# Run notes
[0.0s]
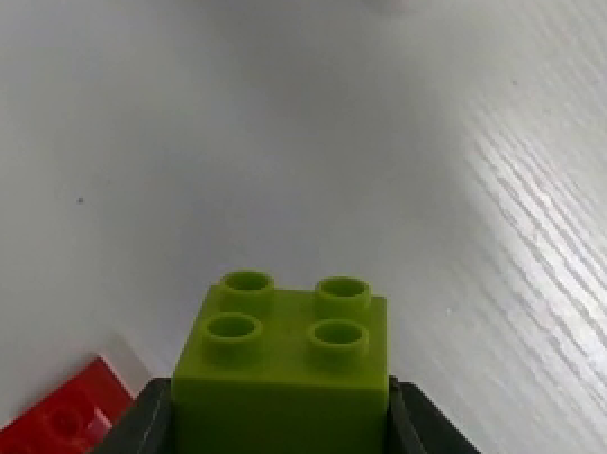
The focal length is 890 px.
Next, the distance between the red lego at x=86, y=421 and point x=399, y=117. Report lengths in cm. 10.8cm.
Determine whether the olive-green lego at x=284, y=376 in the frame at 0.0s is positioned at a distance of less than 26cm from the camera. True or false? True.
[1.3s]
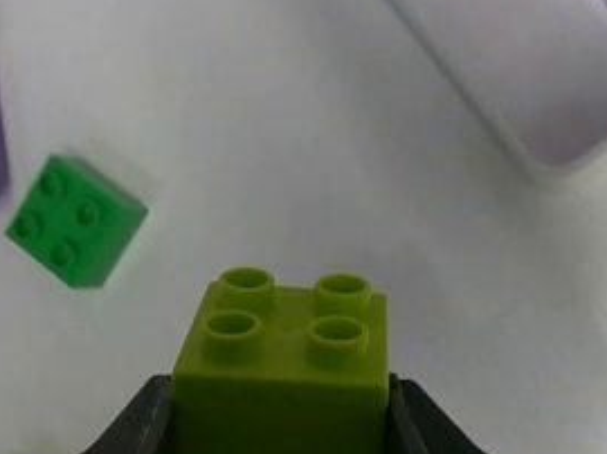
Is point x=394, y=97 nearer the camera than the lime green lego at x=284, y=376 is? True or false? False.
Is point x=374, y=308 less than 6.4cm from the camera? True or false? False.
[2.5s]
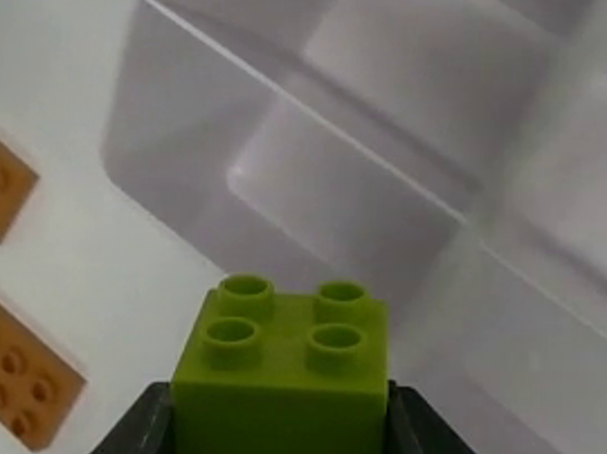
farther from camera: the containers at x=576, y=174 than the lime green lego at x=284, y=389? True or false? True.
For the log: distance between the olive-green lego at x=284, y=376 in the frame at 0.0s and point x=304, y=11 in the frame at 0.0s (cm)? 11.8cm.
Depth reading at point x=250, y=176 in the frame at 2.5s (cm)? 28.9cm.
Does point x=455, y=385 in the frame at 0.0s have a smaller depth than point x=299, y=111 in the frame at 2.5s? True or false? True.
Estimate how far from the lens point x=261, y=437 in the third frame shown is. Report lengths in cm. 13.4cm.
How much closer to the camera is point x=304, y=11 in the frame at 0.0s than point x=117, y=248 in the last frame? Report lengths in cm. 9.1cm.
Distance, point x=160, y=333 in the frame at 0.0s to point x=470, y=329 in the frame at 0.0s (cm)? 8.1cm.
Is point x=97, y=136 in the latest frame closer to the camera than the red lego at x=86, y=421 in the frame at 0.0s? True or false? False.
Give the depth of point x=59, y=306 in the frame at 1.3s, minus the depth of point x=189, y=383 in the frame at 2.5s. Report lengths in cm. 16.9cm.
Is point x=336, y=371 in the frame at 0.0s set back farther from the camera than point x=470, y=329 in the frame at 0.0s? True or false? False.
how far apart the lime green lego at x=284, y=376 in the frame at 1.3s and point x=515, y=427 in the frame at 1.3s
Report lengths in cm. 15.3cm.
